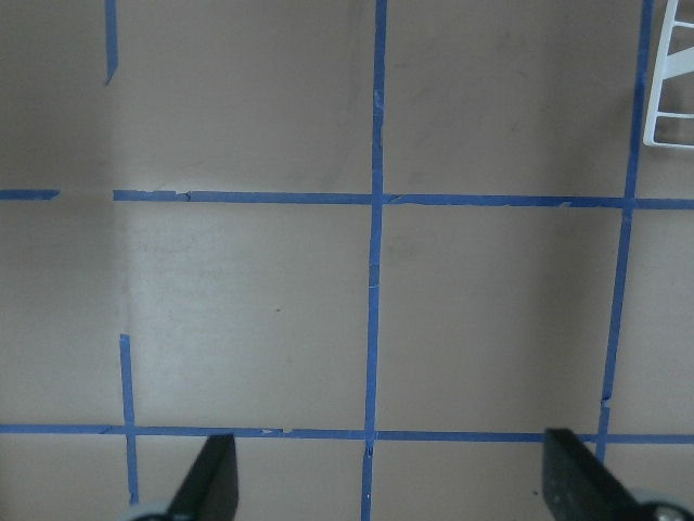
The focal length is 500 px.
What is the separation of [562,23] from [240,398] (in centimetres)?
46.8

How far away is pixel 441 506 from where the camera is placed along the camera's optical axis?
1.734ft

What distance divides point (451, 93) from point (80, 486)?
0.547 metres

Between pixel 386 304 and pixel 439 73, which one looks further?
pixel 386 304

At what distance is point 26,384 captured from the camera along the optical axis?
51.1 centimetres

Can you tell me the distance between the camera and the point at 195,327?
500 millimetres

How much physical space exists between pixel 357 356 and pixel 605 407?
257 millimetres

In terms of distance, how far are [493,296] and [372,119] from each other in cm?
20.6

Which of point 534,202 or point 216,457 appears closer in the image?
point 216,457

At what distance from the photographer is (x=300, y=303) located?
49.5cm

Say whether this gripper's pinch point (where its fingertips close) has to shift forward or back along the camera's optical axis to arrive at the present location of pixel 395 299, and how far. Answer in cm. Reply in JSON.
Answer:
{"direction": "forward", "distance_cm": 33.3}

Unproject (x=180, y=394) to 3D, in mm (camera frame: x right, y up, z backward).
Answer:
(-171, -136, -511)

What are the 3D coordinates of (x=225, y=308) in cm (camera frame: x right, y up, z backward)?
(-12.2, -4.7, -49.7)

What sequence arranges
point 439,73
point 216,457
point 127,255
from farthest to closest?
point 127,255, point 439,73, point 216,457

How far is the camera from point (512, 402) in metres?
0.510

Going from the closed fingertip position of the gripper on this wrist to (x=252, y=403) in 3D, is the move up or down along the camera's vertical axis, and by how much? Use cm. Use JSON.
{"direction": "down", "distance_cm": 8.7}

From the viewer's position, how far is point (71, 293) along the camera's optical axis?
0.495 metres

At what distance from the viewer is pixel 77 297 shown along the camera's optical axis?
496mm

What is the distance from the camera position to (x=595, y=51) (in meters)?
0.455

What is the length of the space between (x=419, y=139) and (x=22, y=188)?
38.0 cm

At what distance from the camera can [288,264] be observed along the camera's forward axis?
1.604 feet

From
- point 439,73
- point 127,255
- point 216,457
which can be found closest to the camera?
point 216,457

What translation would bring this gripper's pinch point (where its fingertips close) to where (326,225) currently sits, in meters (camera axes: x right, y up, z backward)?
(-0.033, 0.091, -0.322)

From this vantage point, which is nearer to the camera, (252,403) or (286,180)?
(286,180)

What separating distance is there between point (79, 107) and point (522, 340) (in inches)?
18.76

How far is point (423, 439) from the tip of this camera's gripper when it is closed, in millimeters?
384

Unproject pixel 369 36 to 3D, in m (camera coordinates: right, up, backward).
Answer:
(0.018, 0.202, -0.455)
